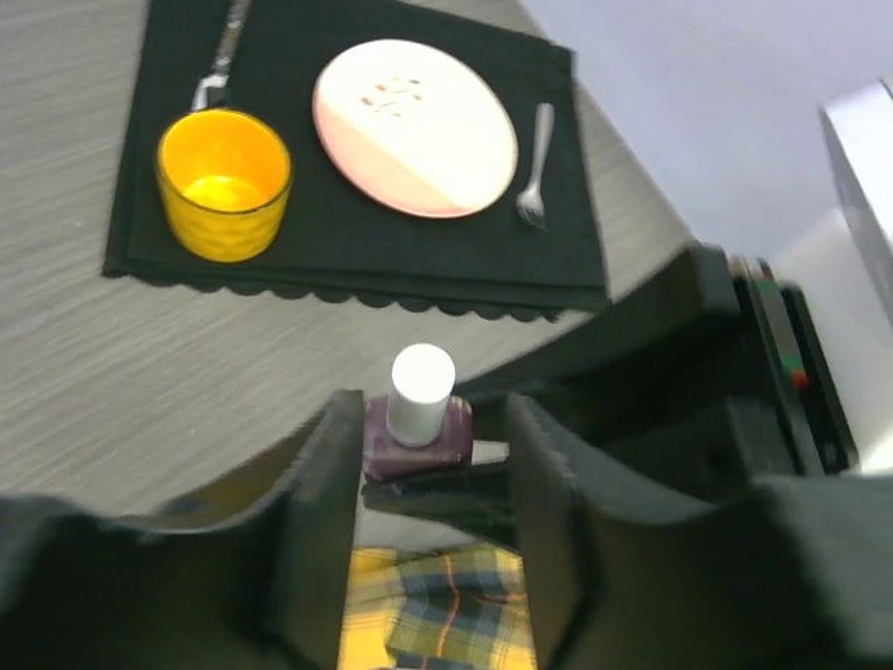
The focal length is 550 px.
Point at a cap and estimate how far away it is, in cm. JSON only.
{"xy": [423, 373], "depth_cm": 13.6}
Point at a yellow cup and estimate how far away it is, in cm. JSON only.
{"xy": [225, 164], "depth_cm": 43.8}
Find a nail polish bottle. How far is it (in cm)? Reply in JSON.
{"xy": [416, 425], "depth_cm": 14.6}
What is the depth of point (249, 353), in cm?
43.3
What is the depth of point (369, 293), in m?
0.485
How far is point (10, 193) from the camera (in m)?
0.406
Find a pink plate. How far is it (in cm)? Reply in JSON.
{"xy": [413, 126], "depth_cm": 55.1}
